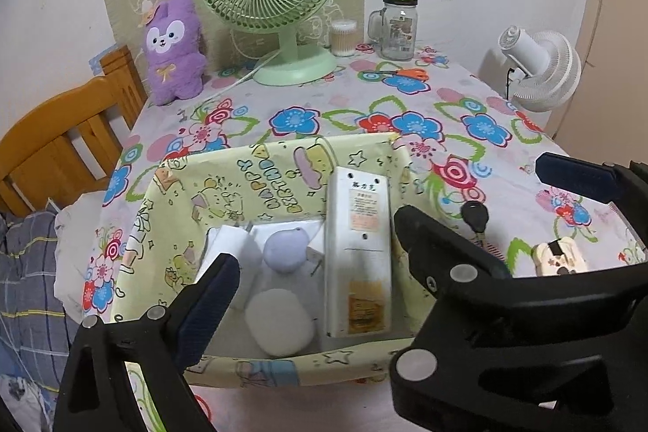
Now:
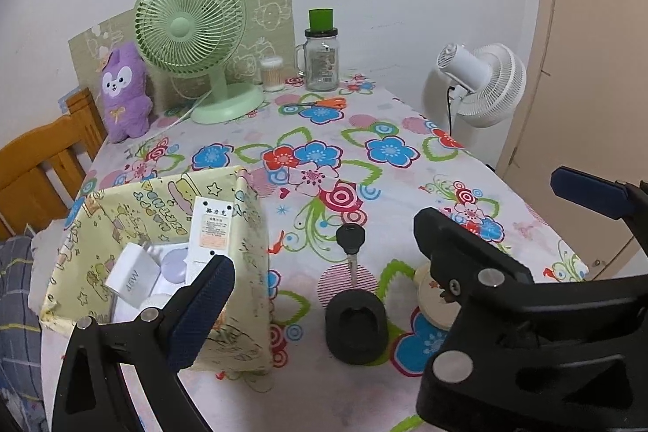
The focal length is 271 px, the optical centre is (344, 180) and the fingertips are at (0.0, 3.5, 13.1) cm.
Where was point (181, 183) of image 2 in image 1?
[314, 150]
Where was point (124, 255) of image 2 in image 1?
[219, 240]
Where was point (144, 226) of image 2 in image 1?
[241, 203]
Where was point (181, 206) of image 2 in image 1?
[307, 178]
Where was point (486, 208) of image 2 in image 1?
[573, 193]
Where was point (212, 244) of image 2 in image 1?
[363, 226]
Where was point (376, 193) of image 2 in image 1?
[488, 170]
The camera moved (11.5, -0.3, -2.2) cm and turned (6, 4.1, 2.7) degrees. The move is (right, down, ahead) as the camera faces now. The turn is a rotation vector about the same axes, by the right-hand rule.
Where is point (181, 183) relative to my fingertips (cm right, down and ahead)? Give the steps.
In image 1: (314, 150)
Lens distortion: too large to triangulate
Estimated depth ≈ 21.9 cm
Right of the camera ≈ -15.2 cm
Down from the camera ≈ 0.3 cm
From the fingertips = (right, down, depth) - fingertips = (-15.2, 0.3, 21.9) - (0.0, 3.5, 13.1) = (-15.2, -3.2, 8.8) cm
Would the fingertips close on that exact spot? no
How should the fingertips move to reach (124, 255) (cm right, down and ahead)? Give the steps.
In image 1: (219, 240)
Lens distortion: too large to triangulate
Estimated depth ≈ 19.6 cm
Right of the camera ≈ -21.9 cm
Down from the camera ≈ 7.5 cm
From the fingertips = (right, down, depth) - fingertips = (-21.9, 7.5, 19.6) - (0.0, 3.5, 13.1) = (-21.9, 4.0, 6.5) cm
Would the fingertips close on that exact spot? no
